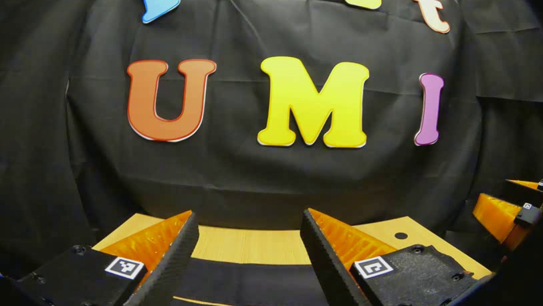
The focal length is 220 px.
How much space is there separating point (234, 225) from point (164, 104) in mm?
513

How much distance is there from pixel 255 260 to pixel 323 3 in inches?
37.28

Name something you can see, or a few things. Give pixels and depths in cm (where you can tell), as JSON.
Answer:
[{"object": "wooden table", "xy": [256, 245], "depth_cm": 61.8}, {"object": "jeans", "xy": [243, 291]}]

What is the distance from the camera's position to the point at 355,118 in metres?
0.63

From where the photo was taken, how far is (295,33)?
0.57 meters

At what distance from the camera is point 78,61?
0.51m

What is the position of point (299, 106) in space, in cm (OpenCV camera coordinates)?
(8.4, -15.5, 61.5)

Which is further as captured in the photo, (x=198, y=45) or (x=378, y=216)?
(x=378, y=216)

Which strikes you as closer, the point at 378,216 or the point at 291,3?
the point at 291,3

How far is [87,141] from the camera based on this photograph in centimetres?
58.6

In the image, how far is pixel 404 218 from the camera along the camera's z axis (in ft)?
2.54

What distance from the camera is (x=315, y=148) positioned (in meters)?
0.65

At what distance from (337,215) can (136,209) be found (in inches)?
28.80

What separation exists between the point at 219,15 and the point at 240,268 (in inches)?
33.79

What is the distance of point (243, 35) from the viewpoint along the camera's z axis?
0.56 meters

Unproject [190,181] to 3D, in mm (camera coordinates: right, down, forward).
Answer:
(-257, 108, 647)

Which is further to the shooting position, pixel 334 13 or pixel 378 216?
pixel 378 216

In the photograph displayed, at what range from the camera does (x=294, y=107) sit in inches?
24.23
